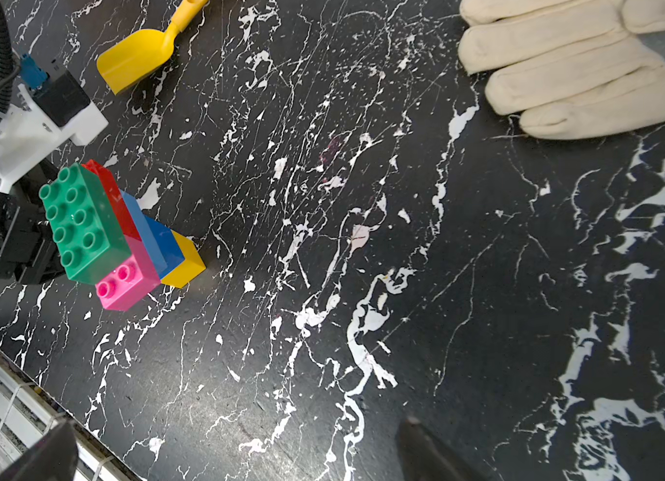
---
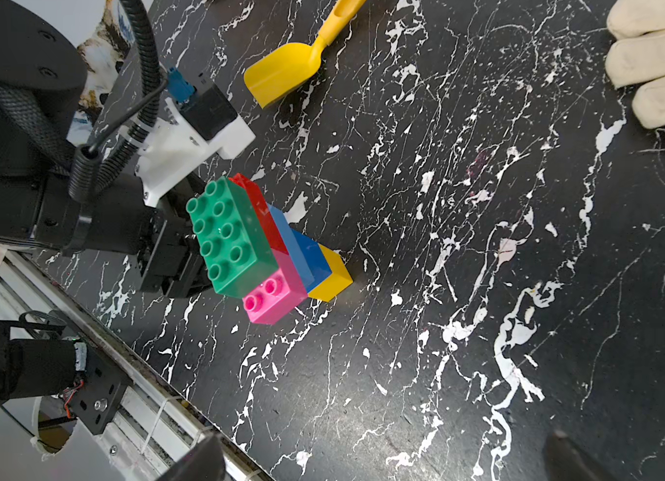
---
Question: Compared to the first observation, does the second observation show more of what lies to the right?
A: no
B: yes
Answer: A

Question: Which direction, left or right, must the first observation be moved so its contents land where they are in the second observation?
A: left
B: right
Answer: B

